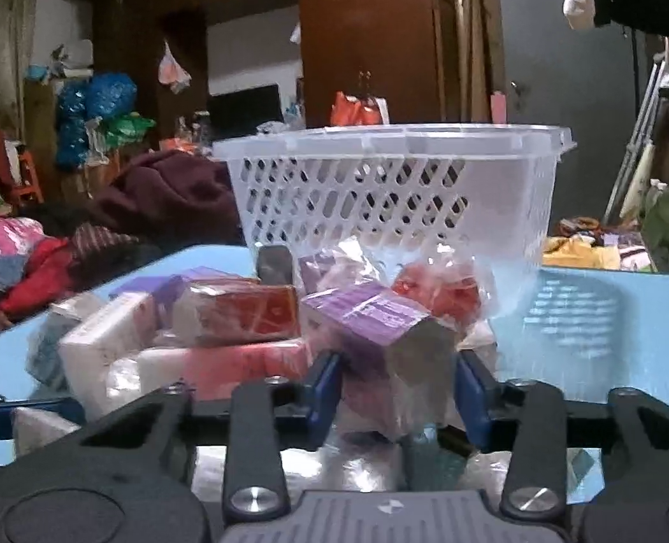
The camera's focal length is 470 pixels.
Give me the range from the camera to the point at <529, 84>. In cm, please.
237.5 centimetres
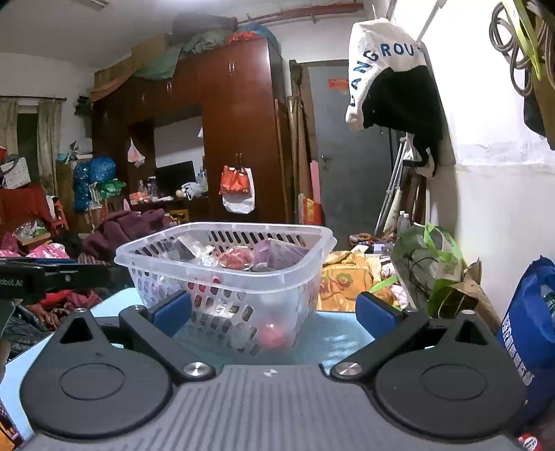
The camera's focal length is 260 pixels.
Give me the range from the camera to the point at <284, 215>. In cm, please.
248.6 centimetres
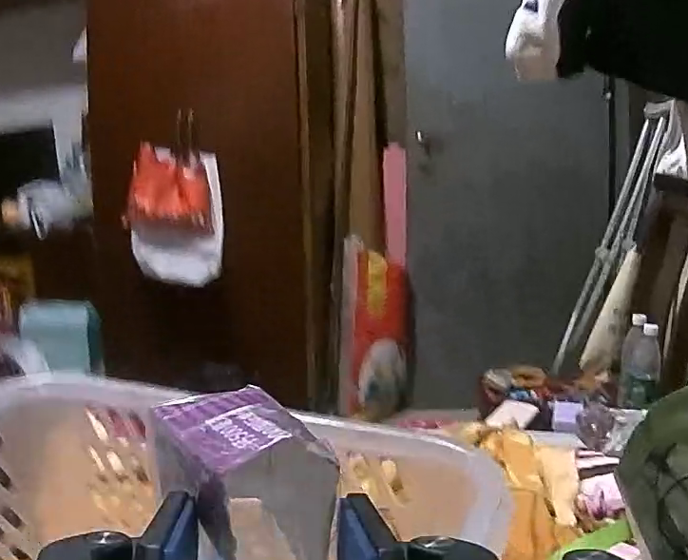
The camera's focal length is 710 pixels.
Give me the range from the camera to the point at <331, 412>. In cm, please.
260.7 centimetres
